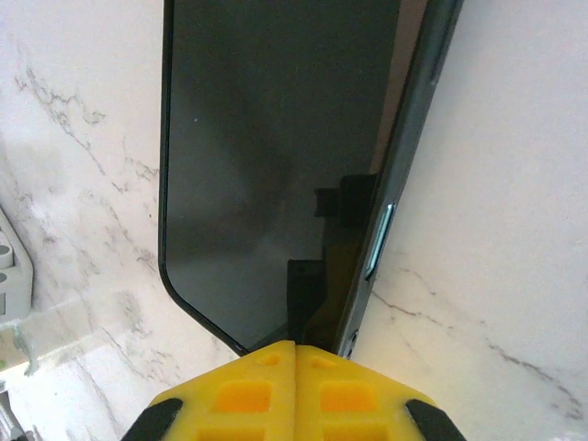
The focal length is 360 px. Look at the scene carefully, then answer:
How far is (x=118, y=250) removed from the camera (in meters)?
0.167

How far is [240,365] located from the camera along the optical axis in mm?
77

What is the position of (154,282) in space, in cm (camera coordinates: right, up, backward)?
(-5.9, -2.5, -15.2)

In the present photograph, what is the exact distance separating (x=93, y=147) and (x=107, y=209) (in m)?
0.028

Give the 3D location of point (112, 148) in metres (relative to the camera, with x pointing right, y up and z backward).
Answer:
(-0.076, 0.032, -0.151)

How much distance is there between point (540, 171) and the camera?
63 millimetres

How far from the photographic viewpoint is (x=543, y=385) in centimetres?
7.0

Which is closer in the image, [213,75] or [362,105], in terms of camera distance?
[362,105]

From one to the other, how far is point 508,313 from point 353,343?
3.8 centimetres

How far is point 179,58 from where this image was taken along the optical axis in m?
0.098

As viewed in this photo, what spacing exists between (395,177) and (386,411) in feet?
0.138

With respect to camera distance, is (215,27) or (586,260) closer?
(586,260)

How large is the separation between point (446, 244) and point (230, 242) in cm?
5.6

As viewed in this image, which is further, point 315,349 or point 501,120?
point 315,349

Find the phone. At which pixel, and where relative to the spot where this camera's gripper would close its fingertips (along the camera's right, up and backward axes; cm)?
(276, 156), offset (-0.5, 5.2, 0.8)

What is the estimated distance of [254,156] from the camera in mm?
89

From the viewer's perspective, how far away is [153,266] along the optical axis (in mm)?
150

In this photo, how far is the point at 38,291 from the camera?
256 millimetres
